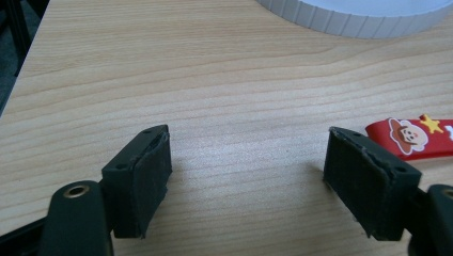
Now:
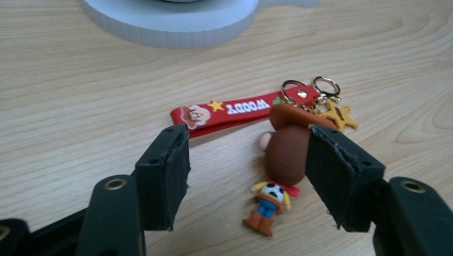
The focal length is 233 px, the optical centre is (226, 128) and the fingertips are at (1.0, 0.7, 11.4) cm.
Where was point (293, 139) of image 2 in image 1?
out of view
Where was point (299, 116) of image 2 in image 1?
out of view
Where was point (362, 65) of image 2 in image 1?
out of view
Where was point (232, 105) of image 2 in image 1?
[452, 126]
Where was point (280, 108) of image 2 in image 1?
out of view
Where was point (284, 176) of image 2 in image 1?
out of view
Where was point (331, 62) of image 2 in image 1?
out of view
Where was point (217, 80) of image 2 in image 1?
[412, 86]
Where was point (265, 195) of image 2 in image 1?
out of view
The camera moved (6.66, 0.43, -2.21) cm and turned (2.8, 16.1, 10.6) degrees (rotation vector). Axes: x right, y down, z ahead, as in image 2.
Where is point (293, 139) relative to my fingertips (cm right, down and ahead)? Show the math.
In image 1: out of view, so can't triangulate
Depth ≈ 11.4 cm
Right of the camera = (x − centre x) × depth / focal length = (293 − 226) × 11.4 / 233 = 3.3 cm
Down from the camera = (y − centre y) × depth / focal length = (139 − 128) × 11.4 / 233 = 0.5 cm
Offset = (right, down, depth) − fingertips = (3.3, 0.5, 11.4) − (1.0, 0.7, 11.4) = (2.3, -0.2, 0.0) cm
Between the fingers? maybe
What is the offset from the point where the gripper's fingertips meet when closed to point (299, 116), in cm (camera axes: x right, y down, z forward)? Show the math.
In image 1: out of view, so can't triangulate
Depth ≈ 12.0 cm
Right of the camera = (x − centre x) × depth / focal length = (299 − 226) × 12.0 / 233 = 3.8 cm
Down from the camera = (y − centre y) × depth / focal length = (116 − 128) × 12.0 / 233 = -0.6 cm
Offset = (right, down, depth) − fingertips = (3.8, -0.6, 12.0) − (1.0, 0.7, 11.4) = (2.8, -1.3, 0.6) cm
Between the fingers? maybe
